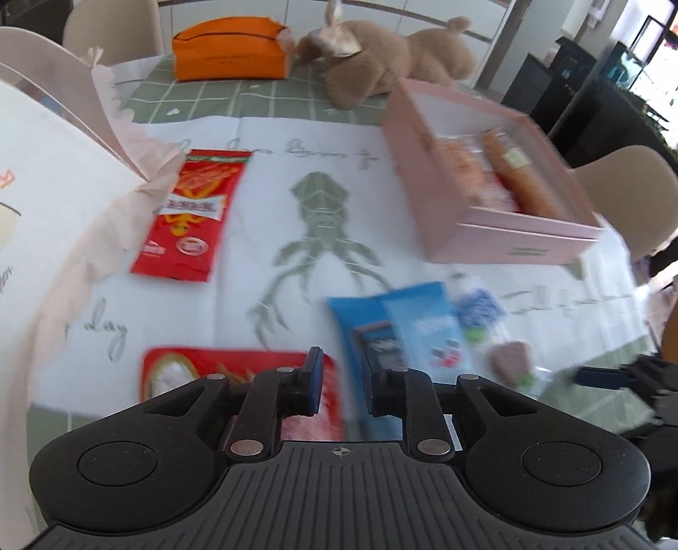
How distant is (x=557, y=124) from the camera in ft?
5.381

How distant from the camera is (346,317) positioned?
204 mm

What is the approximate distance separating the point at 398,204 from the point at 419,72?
0.706 ft

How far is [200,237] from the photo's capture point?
20.7 cm

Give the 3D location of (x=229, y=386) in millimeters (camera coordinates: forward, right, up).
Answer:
(88, -33, -32)

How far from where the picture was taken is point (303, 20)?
83.1 centimetres

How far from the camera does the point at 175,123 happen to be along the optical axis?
0.279m

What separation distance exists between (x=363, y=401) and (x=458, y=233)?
0.132m

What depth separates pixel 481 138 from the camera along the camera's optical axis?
1.122 ft

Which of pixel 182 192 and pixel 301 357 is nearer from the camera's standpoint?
pixel 301 357

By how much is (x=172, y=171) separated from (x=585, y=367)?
1.331 ft

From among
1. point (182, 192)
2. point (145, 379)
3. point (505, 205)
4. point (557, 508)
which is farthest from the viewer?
point (505, 205)

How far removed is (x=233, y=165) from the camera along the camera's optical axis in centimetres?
24.9

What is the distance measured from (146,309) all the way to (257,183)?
0.448ft

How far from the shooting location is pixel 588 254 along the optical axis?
309 millimetres

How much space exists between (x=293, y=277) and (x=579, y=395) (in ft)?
0.896

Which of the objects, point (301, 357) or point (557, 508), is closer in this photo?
point (557, 508)

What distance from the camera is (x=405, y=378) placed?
3.84 inches

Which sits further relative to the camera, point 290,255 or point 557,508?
point 290,255

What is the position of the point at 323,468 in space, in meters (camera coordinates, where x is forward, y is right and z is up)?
(0.056, -0.003, -0.038)

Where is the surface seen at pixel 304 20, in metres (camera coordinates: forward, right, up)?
(0.831, -0.124, 0.911)

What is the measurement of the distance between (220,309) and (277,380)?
0.121 m

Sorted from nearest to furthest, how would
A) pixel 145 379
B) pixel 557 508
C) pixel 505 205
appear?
pixel 557 508 → pixel 145 379 → pixel 505 205
